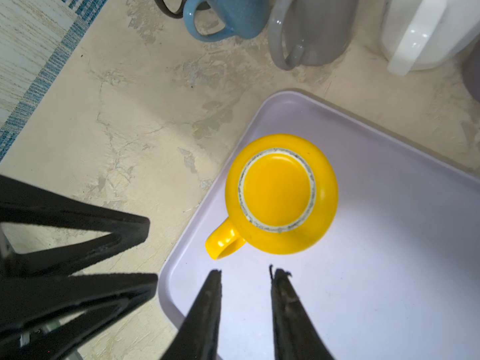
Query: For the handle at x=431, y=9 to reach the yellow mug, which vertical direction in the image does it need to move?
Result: Down.
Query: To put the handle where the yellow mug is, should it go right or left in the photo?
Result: Left.
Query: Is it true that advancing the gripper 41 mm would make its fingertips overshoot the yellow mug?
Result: No.
